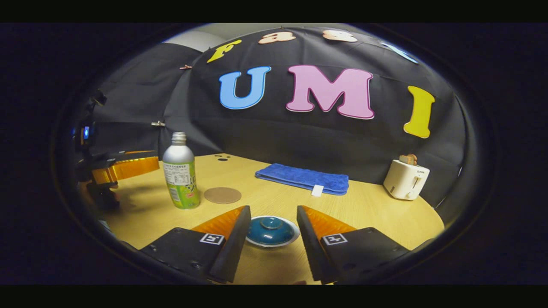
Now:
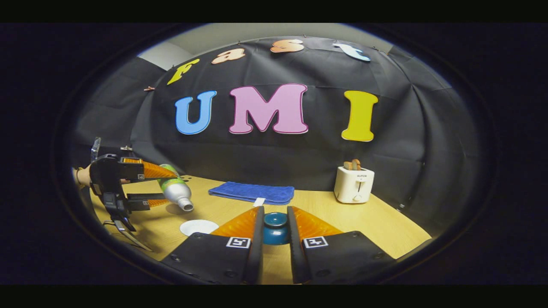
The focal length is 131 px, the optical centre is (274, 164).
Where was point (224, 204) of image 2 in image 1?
[277, 190]
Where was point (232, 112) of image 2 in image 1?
[291, 88]
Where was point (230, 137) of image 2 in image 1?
[287, 115]
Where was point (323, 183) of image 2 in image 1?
[374, 176]
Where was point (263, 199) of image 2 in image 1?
[321, 187]
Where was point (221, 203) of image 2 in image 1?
[273, 189]
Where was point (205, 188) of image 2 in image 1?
[248, 169]
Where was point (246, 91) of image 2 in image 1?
[307, 69]
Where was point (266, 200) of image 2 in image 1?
[324, 188]
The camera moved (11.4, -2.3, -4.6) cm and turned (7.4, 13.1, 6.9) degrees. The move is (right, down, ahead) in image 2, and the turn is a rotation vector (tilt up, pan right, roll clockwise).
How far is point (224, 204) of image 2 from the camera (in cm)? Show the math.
Same point in image 1: (277, 190)
Lens distortion: too large to triangulate
Depth ≈ 40.3 cm
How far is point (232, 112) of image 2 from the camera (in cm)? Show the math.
Same point in image 1: (291, 88)
Lens distortion: too large to triangulate
Depth ≈ 52.2 cm
